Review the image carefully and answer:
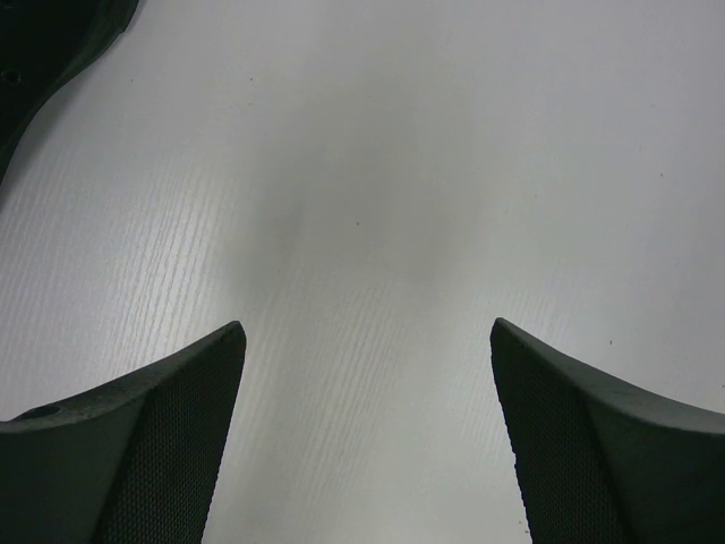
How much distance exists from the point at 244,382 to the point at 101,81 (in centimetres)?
18.9

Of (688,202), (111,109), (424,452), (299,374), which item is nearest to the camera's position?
(111,109)

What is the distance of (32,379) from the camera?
24.5 cm

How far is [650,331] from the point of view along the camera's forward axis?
36.1 centimetres

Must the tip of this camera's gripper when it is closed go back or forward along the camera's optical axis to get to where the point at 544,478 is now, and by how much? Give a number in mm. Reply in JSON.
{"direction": "back", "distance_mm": 47}

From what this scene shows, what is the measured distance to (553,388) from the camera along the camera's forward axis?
3.79 inches

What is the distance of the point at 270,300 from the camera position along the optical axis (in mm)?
276

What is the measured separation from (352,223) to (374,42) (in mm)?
114

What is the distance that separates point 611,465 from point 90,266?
264 millimetres

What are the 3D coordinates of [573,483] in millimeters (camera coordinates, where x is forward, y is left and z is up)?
(87, -41, -42)

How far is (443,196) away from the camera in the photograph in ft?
0.981

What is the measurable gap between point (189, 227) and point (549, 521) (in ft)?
0.758

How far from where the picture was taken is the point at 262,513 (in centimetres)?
28.9

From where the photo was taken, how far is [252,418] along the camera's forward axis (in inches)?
11.05

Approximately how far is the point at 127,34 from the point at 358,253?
7.00 inches

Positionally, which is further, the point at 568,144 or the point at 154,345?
the point at 568,144

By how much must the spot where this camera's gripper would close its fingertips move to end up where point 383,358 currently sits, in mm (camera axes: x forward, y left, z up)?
(151, -12, -39)

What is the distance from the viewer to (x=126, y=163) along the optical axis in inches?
9.68

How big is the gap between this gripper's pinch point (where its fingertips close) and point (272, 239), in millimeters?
141

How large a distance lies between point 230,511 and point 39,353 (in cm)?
14.9

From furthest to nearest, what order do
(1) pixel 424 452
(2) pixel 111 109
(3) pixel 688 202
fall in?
(3) pixel 688 202 → (1) pixel 424 452 → (2) pixel 111 109

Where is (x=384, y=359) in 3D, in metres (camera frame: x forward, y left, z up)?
(0.300, -0.011, -0.058)

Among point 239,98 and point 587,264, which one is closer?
point 239,98

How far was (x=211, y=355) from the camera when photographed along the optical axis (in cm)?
11.9

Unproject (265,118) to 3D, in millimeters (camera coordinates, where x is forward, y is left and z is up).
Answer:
(263, 61, 92)

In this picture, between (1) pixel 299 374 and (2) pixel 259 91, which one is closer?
(2) pixel 259 91

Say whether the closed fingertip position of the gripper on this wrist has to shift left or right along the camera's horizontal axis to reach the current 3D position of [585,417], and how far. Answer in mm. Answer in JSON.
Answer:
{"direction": "right", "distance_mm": 42}
